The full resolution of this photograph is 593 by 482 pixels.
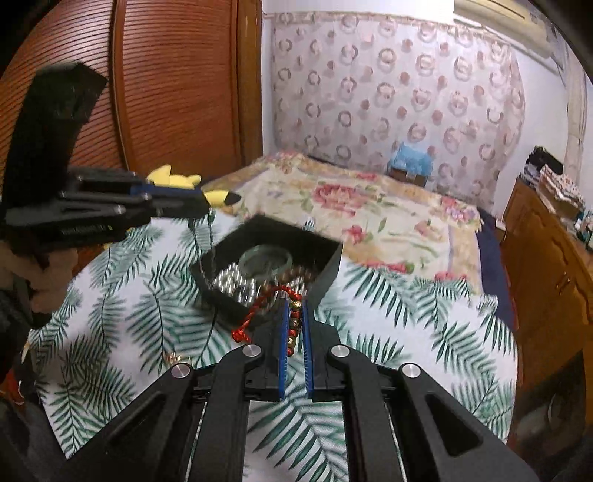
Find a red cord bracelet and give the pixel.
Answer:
(295, 324)

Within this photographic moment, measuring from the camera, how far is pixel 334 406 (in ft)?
0.571

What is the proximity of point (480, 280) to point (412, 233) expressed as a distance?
13.76 inches

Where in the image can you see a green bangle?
(265, 261)

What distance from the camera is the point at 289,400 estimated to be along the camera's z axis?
0.589 feet

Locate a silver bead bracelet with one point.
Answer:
(232, 284)

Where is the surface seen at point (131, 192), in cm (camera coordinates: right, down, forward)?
(-11.9, -4.2, 13.1)

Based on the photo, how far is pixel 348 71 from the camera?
4.744 feet

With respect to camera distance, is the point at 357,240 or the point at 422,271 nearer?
the point at 422,271

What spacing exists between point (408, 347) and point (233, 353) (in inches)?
8.45

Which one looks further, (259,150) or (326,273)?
(259,150)

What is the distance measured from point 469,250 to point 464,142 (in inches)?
46.13

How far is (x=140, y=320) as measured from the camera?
0.238 metres

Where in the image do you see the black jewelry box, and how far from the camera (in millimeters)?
(328, 269), 241 millimeters

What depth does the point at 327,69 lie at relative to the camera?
1513mm

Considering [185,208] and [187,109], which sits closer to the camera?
[185,208]

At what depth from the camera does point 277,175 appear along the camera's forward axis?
122.0 cm

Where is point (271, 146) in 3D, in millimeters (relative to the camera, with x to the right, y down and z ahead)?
(-261, -1111, 2270)

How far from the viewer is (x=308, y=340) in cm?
8.8

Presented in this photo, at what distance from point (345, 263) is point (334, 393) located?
0.256m

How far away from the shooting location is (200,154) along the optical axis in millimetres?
1068
